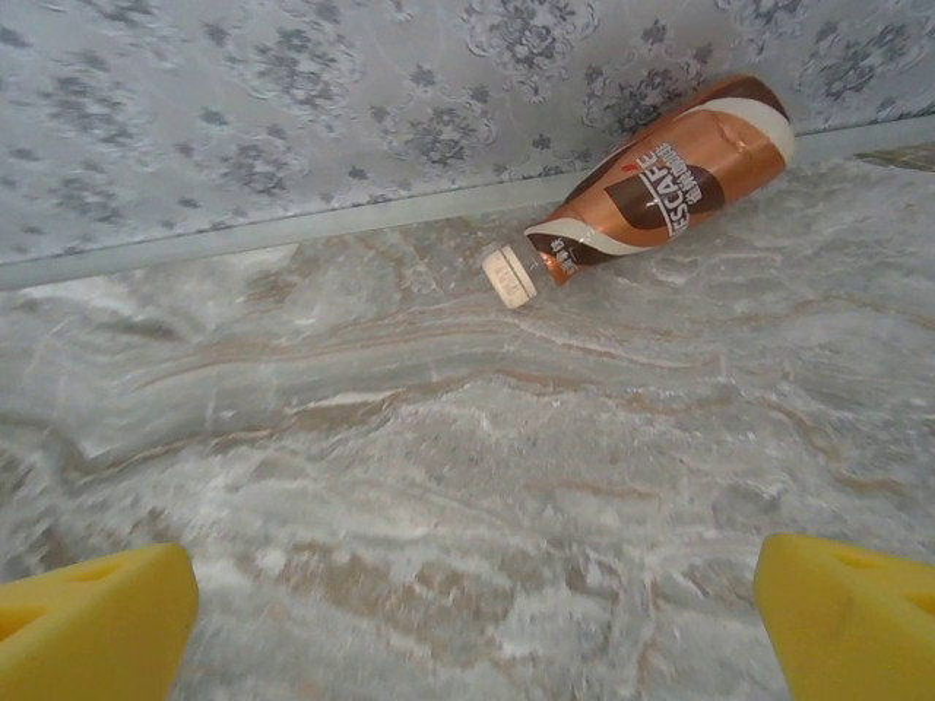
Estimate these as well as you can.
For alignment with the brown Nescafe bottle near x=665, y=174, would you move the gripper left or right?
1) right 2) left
1
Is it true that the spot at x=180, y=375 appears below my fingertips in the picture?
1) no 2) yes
1
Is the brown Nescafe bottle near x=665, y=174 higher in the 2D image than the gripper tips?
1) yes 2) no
1
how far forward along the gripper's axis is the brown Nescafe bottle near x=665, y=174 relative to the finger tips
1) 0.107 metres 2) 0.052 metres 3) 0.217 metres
3
